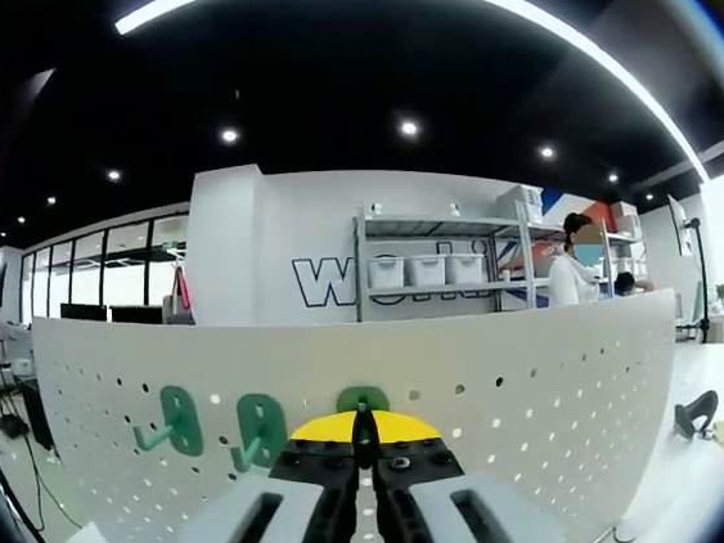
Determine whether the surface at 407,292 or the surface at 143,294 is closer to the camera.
The surface at 407,292 is nearer.
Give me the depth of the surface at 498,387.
Around 13 cm.
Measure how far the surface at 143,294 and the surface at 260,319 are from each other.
Best guess: 196 cm.
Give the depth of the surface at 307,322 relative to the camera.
The depth is 251 cm.
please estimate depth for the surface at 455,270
Around 209 cm.
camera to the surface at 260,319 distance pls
Around 246 cm.
